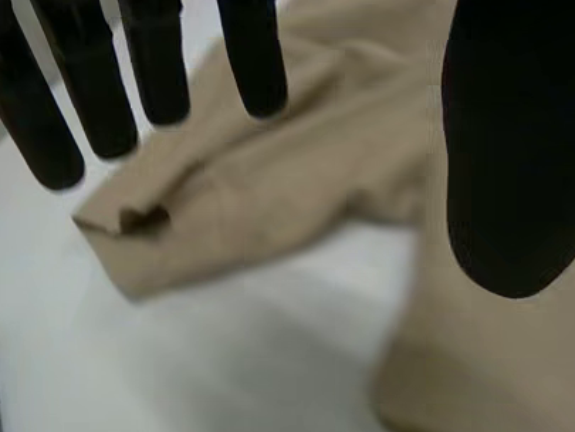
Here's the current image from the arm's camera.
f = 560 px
depth at the tan cloth at (259, 174) = 34.2 cm
pixel of the tape = tape not visible
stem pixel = stem not visible
pixel (382, 292) depth value = 24.8 cm
